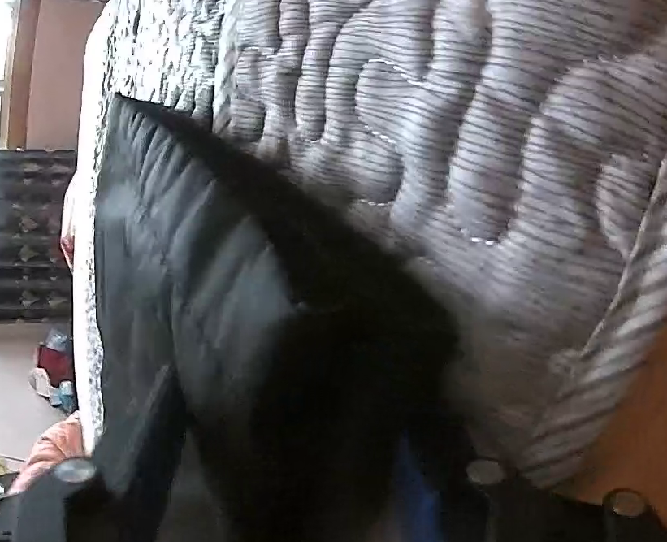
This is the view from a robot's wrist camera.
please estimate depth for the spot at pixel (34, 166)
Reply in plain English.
About 274.1 centimetres from the camera.
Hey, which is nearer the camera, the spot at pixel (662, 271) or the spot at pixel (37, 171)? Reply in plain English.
The spot at pixel (662, 271) is the nearer one.
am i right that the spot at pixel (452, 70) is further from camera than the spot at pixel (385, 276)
No
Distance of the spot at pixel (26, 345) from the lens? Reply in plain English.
Its depth is about 308.6 centimetres.
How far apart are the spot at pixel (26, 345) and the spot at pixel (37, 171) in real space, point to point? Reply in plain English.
Best guess: 128.0 centimetres.
